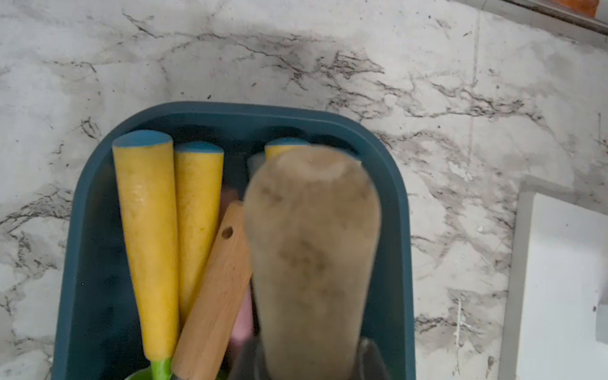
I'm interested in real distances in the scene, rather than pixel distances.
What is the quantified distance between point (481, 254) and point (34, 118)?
1.024 ft

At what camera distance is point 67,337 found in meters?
0.176

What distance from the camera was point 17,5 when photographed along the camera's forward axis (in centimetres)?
23.4

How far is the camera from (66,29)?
240mm

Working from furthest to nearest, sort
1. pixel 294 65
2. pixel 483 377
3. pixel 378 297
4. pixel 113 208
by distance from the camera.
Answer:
pixel 483 377
pixel 294 65
pixel 378 297
pixel 113 208

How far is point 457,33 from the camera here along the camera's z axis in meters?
0.309

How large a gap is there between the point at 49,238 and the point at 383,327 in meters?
0.197

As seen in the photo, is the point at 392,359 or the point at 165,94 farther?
the point at 165,94

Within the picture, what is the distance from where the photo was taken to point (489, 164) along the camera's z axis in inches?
12.16

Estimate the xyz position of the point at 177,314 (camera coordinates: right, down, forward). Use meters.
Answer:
(-0.063, 0.056, 0.205)

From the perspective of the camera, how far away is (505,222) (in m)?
0.309

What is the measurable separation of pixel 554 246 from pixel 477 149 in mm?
84

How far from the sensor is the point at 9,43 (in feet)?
0.760

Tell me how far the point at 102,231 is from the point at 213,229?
54mm

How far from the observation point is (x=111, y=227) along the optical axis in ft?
0.702

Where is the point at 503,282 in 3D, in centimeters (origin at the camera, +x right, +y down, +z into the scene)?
(14.8, 6.2, 30.6)

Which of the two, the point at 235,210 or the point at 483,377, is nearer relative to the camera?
the point at 235,210

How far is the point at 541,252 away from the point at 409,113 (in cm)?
13.3

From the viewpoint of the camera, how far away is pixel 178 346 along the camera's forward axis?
0.665 ft

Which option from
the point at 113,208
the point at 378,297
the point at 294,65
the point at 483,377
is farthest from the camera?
the point at 483,377

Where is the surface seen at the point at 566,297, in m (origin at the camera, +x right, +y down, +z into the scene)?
(0.190, 0.070, 0.299)

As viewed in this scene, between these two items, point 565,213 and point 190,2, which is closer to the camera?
point 190,2

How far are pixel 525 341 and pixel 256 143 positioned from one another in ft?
0.737
